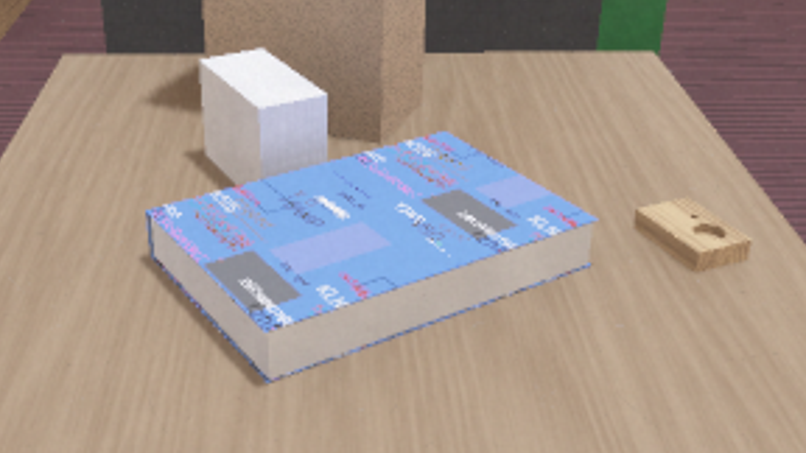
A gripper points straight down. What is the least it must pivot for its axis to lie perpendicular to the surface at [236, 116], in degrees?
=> 90
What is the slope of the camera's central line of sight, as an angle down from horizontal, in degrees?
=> 29
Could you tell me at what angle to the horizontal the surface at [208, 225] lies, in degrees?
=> 0
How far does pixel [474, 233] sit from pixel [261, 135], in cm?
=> 16
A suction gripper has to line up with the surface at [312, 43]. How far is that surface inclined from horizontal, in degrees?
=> 90
